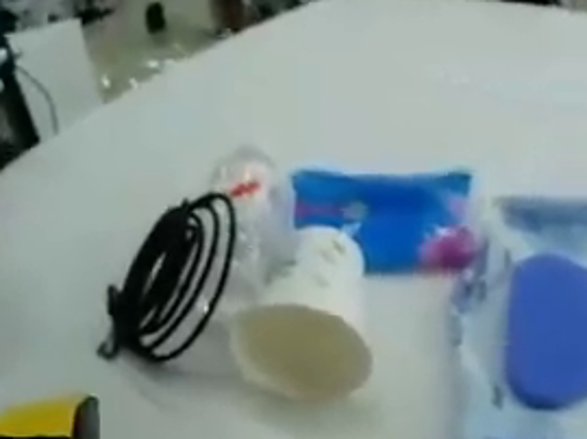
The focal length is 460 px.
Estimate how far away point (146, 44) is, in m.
3.989
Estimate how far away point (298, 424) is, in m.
0.217
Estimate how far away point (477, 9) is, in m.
0.926
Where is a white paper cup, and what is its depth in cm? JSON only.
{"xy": [296, 342], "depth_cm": 20.9}
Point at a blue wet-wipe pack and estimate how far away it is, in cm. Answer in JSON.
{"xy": [557, 307], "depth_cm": 24.6}
